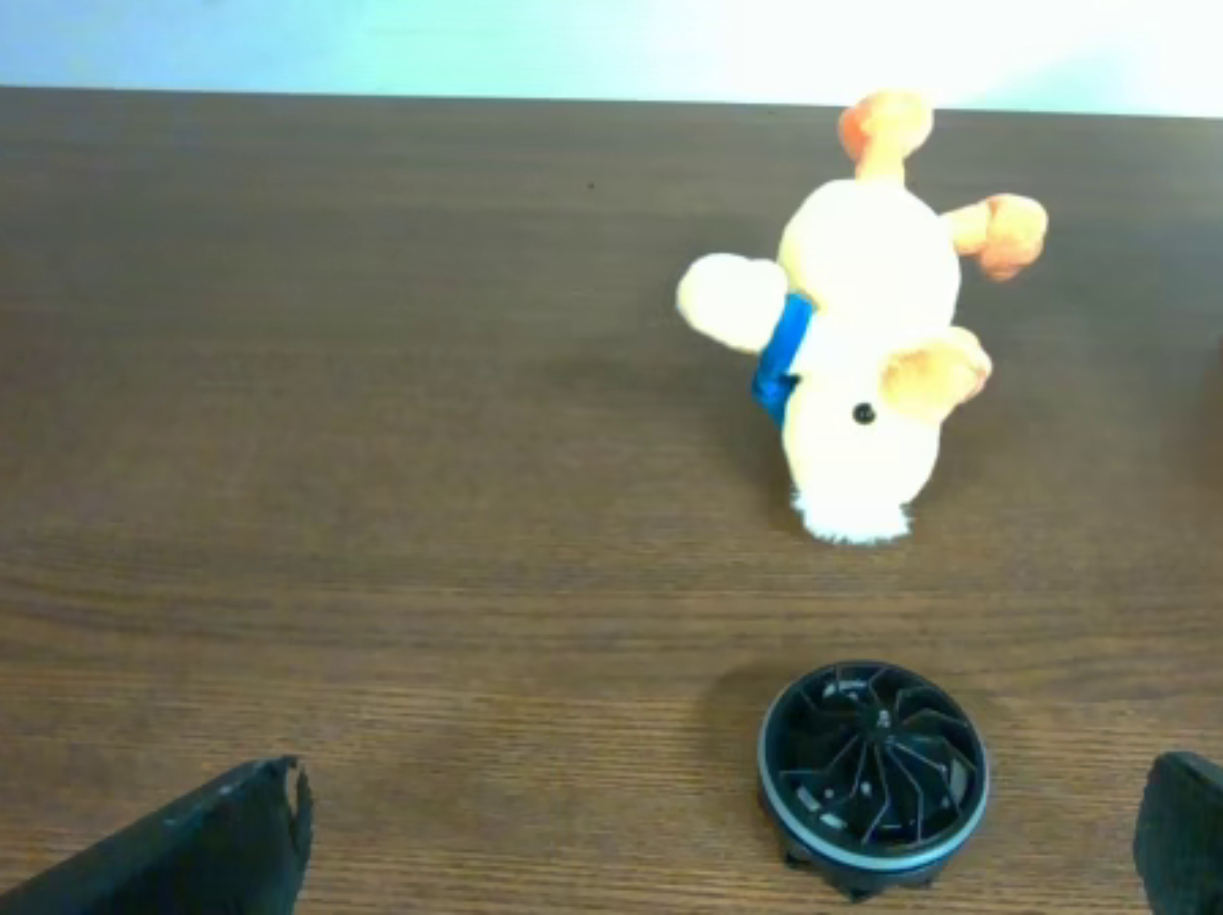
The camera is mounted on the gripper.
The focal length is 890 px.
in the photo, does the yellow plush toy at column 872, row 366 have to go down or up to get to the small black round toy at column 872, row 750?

down

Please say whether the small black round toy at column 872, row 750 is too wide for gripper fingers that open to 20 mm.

yes

